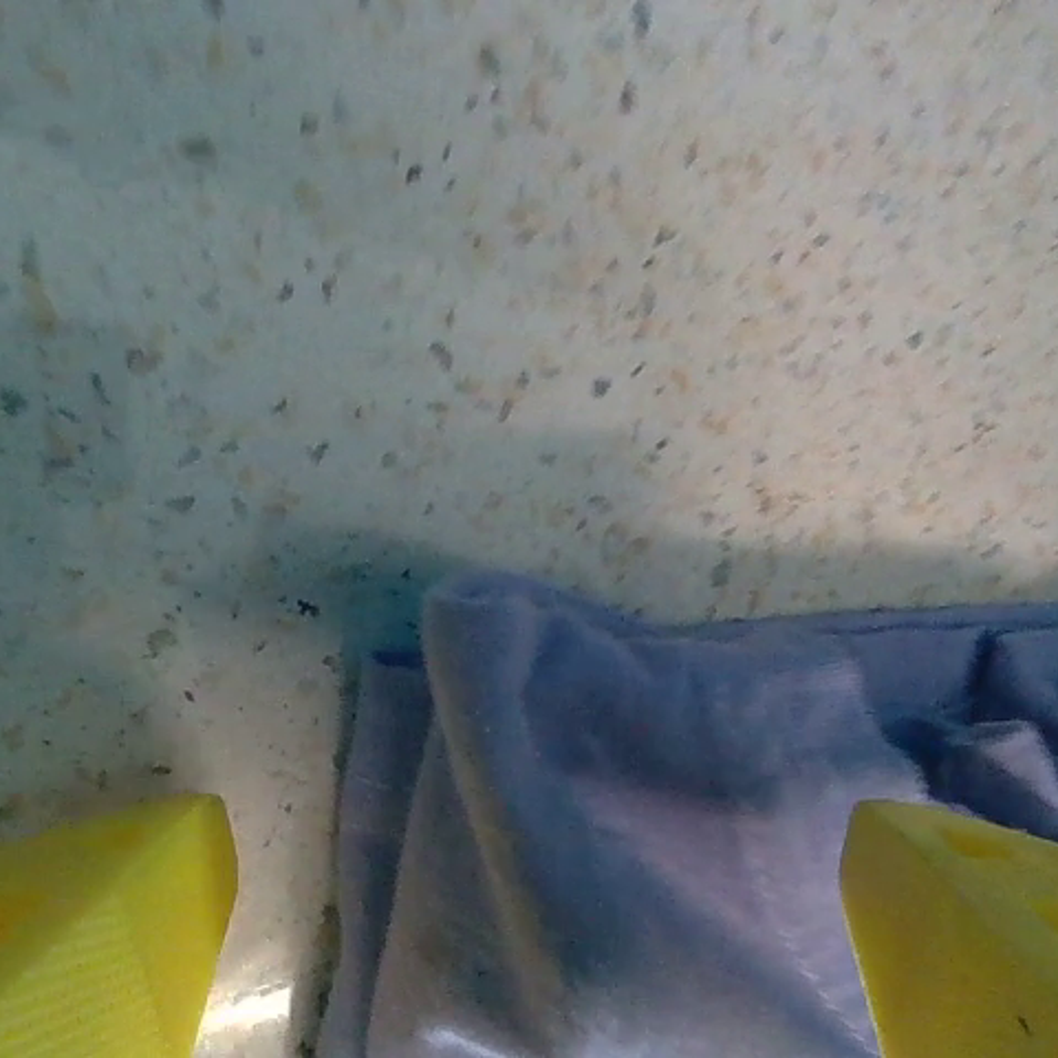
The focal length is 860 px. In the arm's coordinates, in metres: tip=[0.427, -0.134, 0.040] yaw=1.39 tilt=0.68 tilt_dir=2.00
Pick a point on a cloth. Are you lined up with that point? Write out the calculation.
Cloth: pixel (596, 805)
Spot straight below the gripper: (491, 811)
Error right in the picture ≈ 0.020 m
Error up in the picture ≈ -0.007 m
Picture right, in the arm's axes = (cos(yaw), sin(yaw)) = (cos(1.39), sin(1.39)) = (0.180, 0.984)
Picture up, in the arm's axes = (-sin(yaw), cos(yaw)) = (-0.984, 0.180)
Move = error right × picture right + error up × picture up = 0.020 × (0.180, 0.984) + (-0.007) × (-0.984, 0.180) = (0.010, 0.018) m
Goal = tip + move = (0.427, -0.134) + (0.010, 0.018) = (0.437, -0.116) m
Length of the move = √(0.010² + 0.018²) = 0.021 m
Lined up (within 0.02 m)? 0.021 ≥ 0.02, so no
